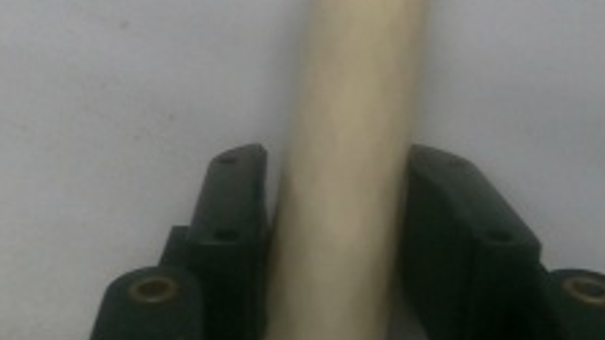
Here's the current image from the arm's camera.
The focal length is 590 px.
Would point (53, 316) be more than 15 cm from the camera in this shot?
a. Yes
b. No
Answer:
b. No
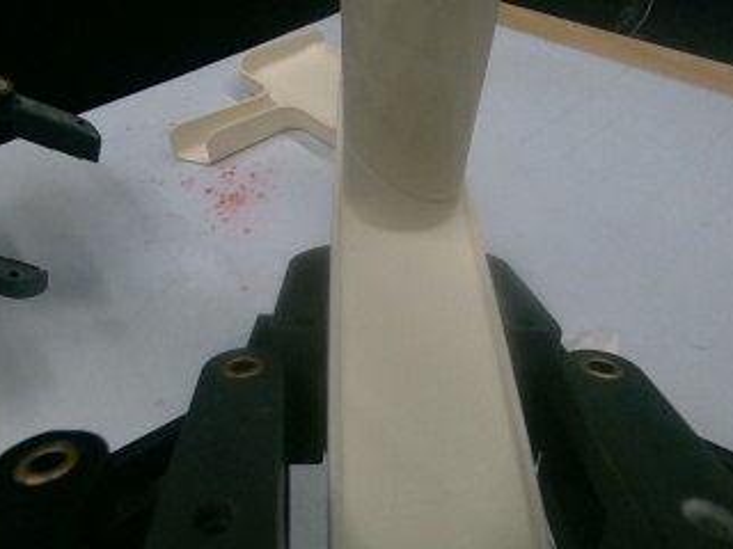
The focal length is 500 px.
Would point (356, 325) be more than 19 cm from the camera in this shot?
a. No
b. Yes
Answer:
a. No
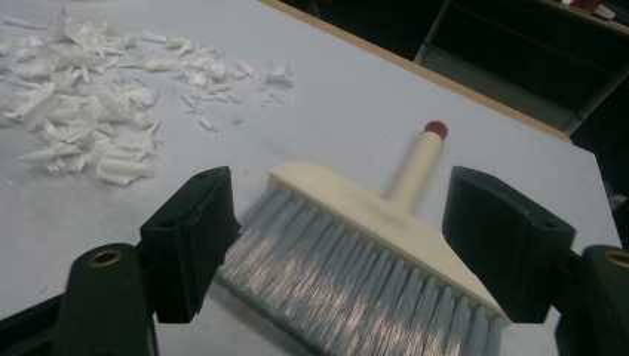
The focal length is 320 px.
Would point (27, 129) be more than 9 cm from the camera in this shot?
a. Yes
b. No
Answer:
a. Yes
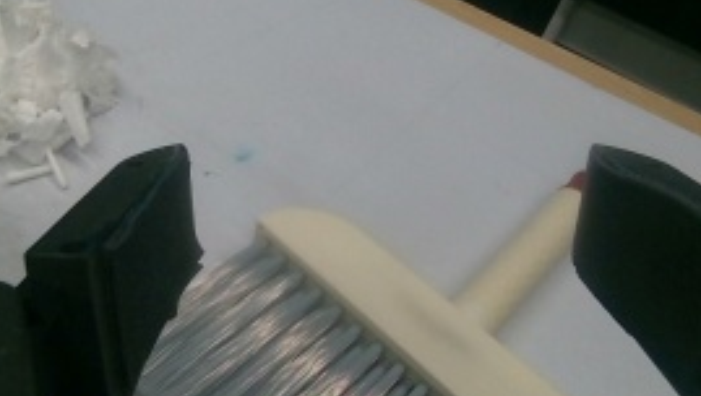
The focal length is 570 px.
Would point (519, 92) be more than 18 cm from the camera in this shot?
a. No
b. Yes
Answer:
b. Yes
